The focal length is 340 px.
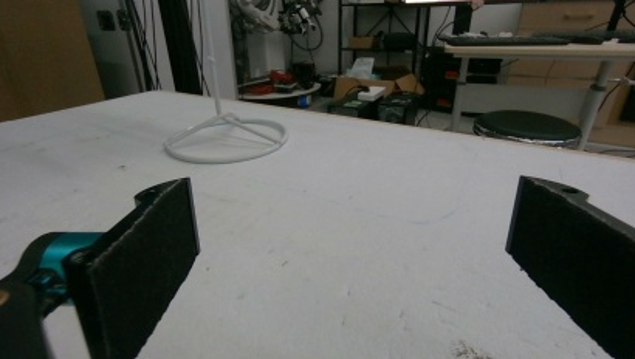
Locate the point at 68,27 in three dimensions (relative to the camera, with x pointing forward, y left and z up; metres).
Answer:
(1.309, 0.982, 0.603)

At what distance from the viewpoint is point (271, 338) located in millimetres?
152

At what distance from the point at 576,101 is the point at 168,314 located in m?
1.94

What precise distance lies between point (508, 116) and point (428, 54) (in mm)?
1514

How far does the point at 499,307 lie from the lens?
0.17 meters

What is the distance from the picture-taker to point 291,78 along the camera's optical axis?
7.926 ft

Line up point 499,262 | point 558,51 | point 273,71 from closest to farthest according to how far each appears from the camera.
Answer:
point 499,262
point 558,51
point 273,71

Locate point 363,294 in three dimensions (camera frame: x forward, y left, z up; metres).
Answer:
(0.174, -0.024, -0.060)

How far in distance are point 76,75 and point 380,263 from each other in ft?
5.34

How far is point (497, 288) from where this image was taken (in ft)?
0.58

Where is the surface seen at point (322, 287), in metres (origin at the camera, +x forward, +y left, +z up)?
(0.179, -0.003, -0.057)

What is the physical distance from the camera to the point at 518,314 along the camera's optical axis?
16.1cm

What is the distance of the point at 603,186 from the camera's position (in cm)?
27.4

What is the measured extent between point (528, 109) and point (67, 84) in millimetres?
2067

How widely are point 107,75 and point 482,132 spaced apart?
1.80 m

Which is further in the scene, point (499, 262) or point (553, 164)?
point (553, 164)

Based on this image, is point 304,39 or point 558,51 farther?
point 304,39

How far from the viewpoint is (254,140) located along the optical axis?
0.39 metres

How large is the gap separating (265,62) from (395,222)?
2598 mm

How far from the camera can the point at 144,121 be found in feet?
1.52

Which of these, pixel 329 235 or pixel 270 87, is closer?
pixel 329 235

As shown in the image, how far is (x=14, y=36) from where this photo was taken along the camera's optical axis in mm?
1148

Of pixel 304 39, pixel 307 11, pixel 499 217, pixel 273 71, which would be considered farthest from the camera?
pixel 304 39
